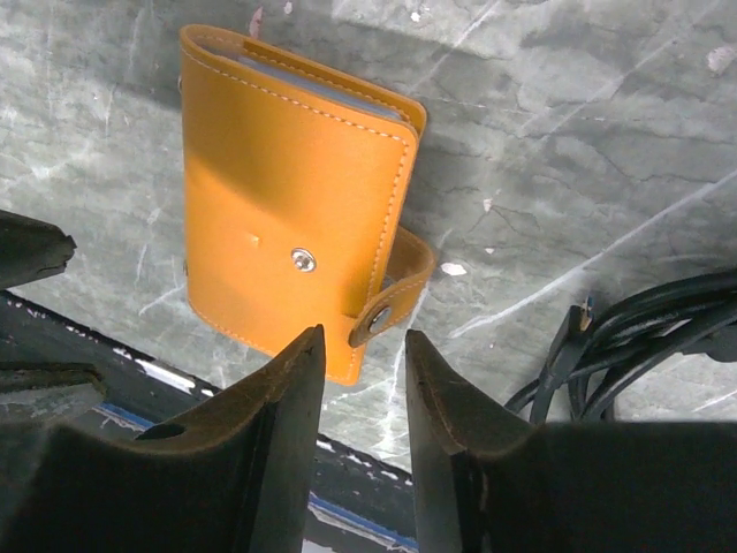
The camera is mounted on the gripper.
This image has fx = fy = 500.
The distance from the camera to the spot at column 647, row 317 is 15.0 cm.
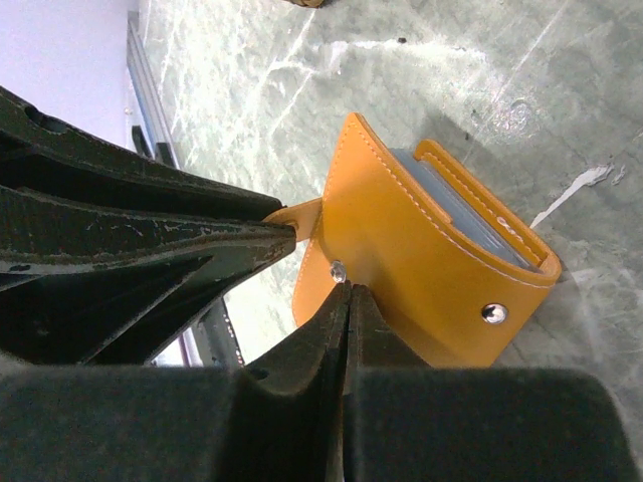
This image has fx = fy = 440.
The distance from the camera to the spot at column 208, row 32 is 33.0 cm.
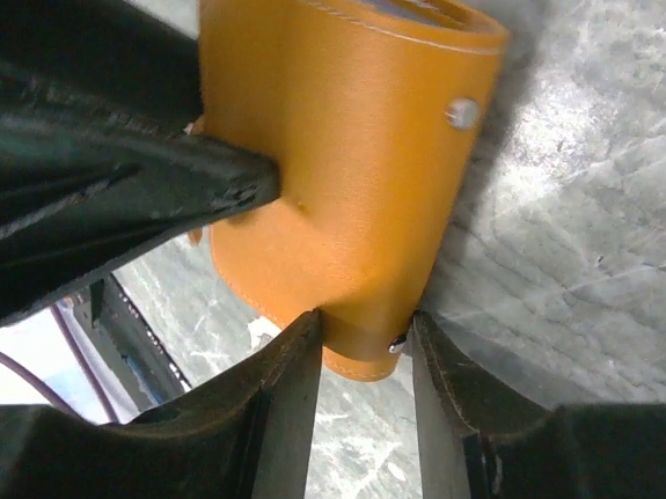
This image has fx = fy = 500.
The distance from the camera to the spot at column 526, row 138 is 10.7 cm.
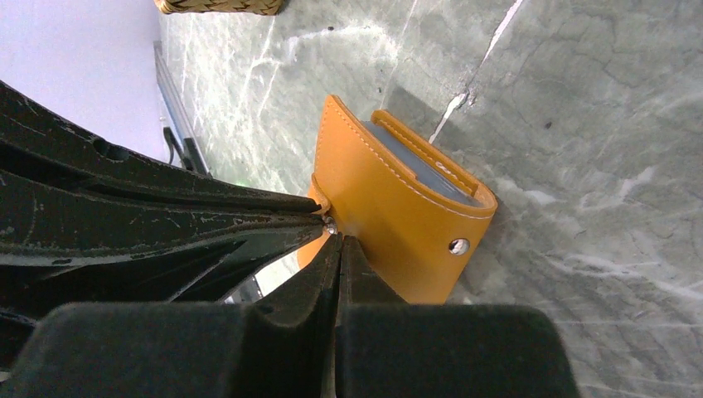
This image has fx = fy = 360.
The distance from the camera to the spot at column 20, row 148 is 8.1 cm.
